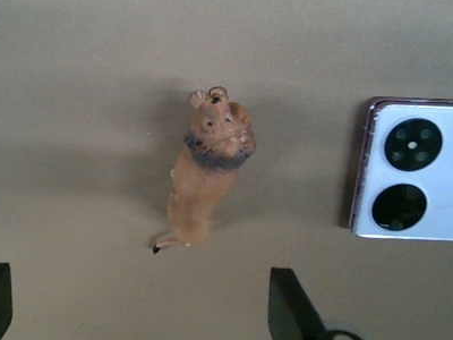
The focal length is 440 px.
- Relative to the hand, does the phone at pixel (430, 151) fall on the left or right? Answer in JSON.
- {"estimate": "right"}
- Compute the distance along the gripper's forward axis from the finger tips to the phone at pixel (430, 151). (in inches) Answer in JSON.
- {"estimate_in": 3.3}
